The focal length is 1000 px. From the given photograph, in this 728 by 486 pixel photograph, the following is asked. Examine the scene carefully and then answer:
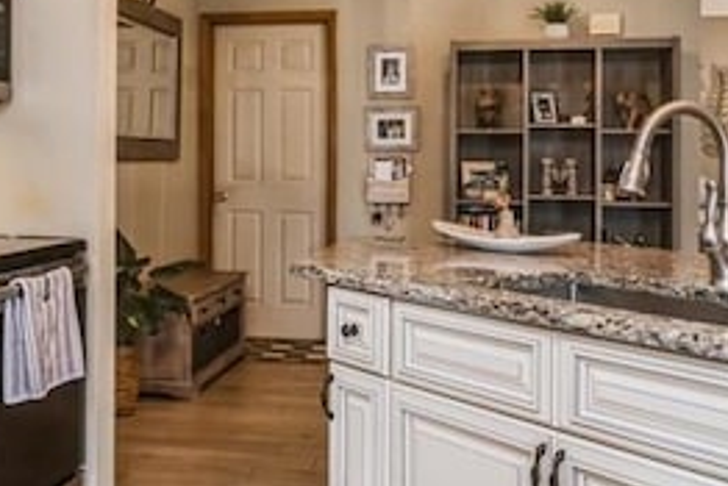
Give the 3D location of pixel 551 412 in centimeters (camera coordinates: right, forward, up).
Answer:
(32, 180, -29)

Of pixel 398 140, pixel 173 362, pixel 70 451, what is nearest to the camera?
pixel 70 451

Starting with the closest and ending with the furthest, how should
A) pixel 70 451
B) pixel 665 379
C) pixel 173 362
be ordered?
pixel 665 379 → pixel 70 451 → pixel 173 362

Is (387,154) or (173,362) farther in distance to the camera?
(387,154)

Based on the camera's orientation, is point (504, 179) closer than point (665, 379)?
No

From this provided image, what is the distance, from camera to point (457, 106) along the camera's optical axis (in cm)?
581

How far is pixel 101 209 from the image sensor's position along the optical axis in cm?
306

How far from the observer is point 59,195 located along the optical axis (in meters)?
3.04

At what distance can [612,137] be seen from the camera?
5970mm

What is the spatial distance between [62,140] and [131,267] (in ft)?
5.15

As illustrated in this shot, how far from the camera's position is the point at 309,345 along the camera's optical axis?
20.3 feet

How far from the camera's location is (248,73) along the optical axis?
6.21 meters

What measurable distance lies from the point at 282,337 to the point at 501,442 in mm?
4479

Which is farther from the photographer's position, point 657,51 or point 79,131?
point 657,51

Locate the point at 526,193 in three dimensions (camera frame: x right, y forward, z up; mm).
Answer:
(959, 5992, 307)

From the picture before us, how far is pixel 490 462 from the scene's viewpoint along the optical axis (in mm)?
1929

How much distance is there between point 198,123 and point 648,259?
415cm

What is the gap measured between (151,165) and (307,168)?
3.64 ft

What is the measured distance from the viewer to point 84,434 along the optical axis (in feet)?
10.1

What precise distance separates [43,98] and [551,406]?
1.96 meters

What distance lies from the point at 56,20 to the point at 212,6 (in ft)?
10.8

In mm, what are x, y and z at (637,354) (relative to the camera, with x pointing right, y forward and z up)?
(432, 1636, -172)

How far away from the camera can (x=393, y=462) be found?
218cm
